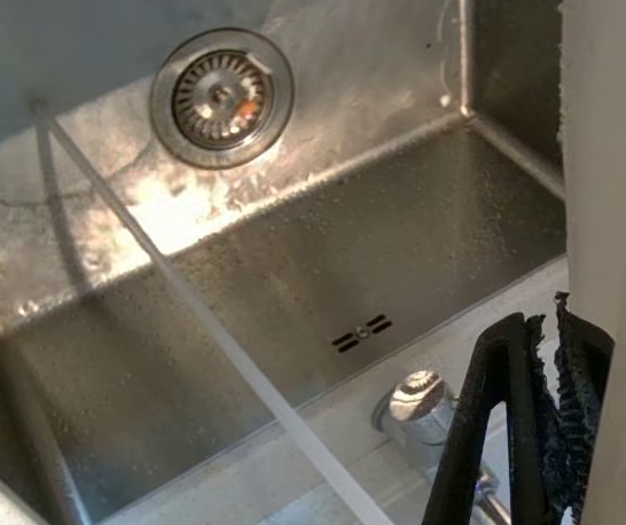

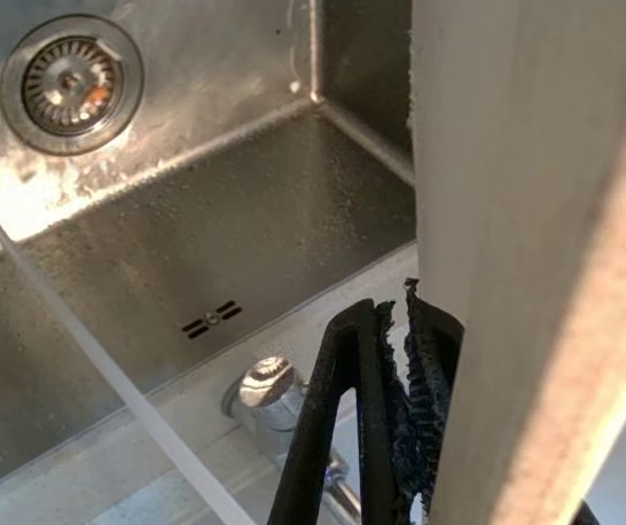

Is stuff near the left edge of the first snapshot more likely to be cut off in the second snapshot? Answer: Yes
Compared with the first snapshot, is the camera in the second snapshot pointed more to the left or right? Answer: Right
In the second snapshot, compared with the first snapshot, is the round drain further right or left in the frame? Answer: Left
